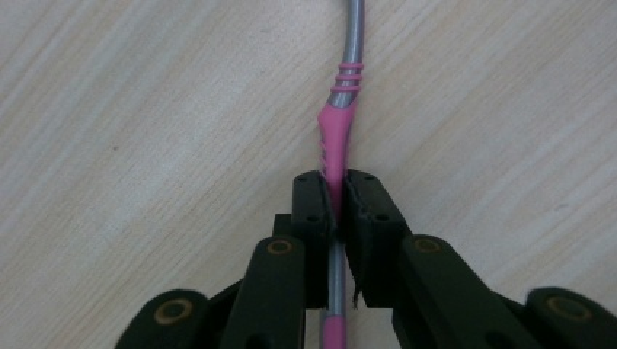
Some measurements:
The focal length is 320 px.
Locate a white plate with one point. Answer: not in frame
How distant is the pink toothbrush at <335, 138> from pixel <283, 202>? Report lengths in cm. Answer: 3.4 cm
